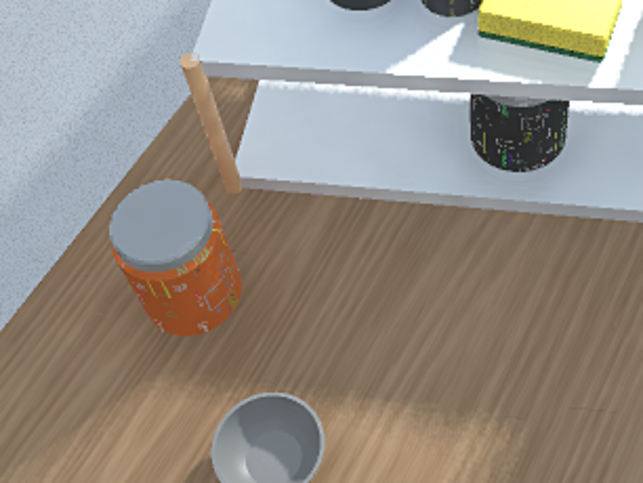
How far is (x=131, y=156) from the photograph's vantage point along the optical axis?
70.40 inches

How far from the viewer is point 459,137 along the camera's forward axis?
36.36 inches

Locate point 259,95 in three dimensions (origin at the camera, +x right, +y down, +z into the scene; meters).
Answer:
(-0.060, -0.141, 0.982)

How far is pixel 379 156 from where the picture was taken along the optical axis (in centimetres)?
92.4

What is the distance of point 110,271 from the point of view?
3.009 feet

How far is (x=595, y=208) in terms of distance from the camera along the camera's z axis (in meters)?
0.87

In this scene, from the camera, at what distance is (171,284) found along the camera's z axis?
794 millimetres

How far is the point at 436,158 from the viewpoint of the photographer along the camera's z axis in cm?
91.4

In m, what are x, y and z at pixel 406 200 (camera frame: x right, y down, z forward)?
(0.076, -0.037, 0.913)

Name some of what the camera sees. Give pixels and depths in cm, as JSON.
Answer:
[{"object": "sponge", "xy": [551, 9], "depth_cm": 74.7}, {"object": "jar", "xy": [175, 257], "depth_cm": 77.5}]

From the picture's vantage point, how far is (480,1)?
0.78 m
